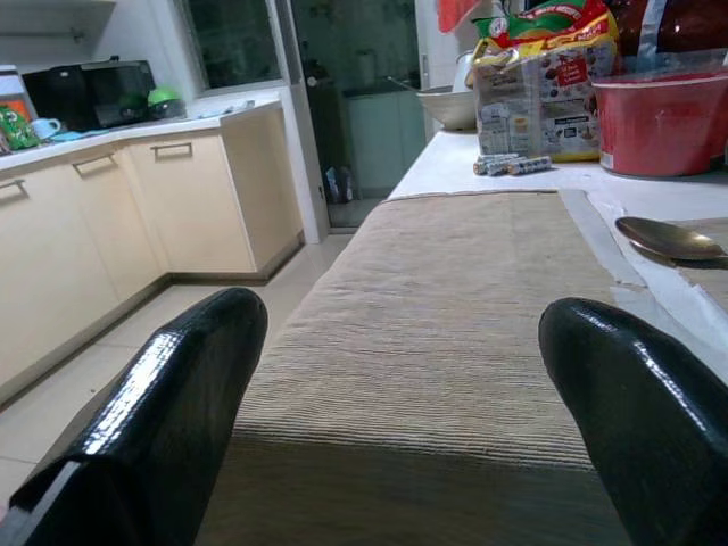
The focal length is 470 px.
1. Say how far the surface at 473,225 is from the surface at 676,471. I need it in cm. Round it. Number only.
31
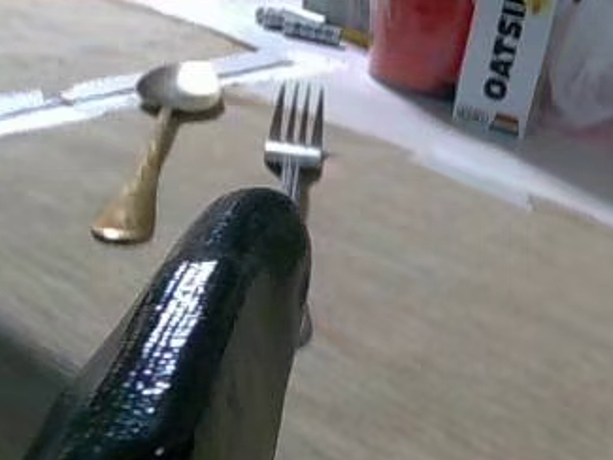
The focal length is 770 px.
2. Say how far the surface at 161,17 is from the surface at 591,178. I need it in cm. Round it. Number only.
34
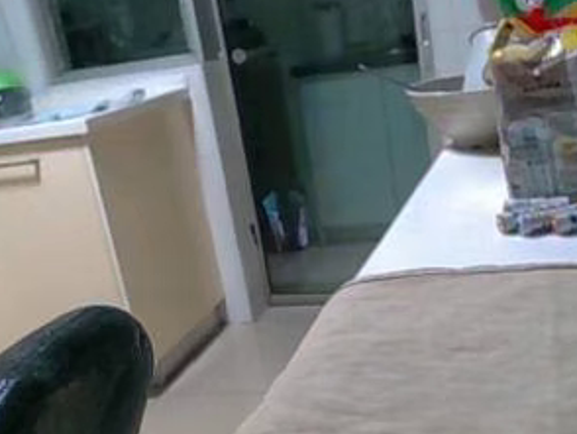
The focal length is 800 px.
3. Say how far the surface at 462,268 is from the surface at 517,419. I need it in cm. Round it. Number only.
19
